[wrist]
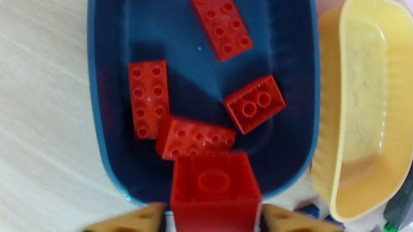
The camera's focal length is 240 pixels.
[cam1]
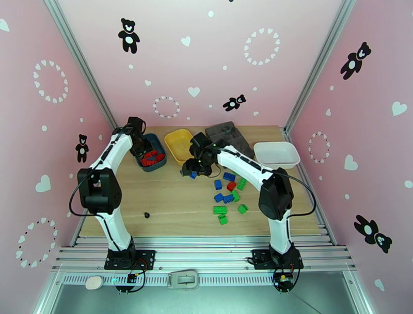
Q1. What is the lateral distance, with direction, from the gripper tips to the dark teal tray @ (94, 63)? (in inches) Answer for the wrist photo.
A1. 3.0 left

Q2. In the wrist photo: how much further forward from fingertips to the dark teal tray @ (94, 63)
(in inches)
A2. 2.8

